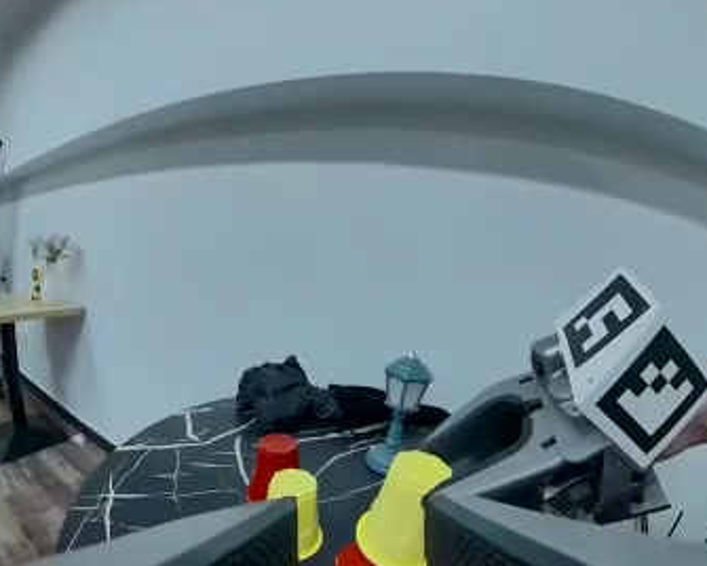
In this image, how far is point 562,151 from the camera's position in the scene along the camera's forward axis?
27.46 inches

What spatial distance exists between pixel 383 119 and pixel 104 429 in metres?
1.781

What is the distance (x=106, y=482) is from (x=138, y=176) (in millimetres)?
1229

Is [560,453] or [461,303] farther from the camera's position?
[461,303]

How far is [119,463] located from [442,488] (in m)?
0.426

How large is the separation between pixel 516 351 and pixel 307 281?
1.896 feet

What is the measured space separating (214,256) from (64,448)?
52.10 inches

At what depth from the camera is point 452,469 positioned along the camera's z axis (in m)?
0.228

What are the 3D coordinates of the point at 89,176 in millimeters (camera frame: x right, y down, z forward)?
(-1249, -563, 1282)

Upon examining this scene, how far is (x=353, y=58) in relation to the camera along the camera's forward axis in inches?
27.52

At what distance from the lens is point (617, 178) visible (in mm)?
652

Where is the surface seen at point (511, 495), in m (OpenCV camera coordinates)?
(0.096, 0.123, 0.151)

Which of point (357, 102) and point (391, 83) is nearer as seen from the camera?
point (391, 83)

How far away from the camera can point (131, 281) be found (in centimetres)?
113.9

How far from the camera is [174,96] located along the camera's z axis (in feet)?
2.924

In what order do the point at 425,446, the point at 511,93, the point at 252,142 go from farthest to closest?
the point at 252,142 > the point at 511,93 > the point at 425,446

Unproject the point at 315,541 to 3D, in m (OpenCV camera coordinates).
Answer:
(-0.041, 0.268, 0.263)

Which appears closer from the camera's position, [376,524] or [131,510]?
[376,524]

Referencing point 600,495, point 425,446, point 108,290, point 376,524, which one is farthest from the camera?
point 108,290

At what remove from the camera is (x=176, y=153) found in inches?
42.51

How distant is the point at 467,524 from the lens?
61mm

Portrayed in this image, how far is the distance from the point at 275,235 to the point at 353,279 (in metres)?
0.274

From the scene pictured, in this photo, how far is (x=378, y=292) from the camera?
82.4 centimetres
